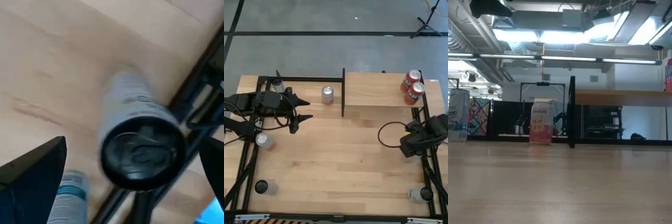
the slim can seen at (140, 134) distance from lens: 118 mm.
point (109, 104) distance from lens: 154 mm.
camera distance point (20, 118) minus point (114, 165): 154 mm.
point (109, 104) / the slim can seen at (140, 134) distance: 45 mm.
point (85, 161) camera distance: 315 mm.
camera range to point (2, 180): 62 mm.
point (58, 23) depth (from camera): 231 mm.
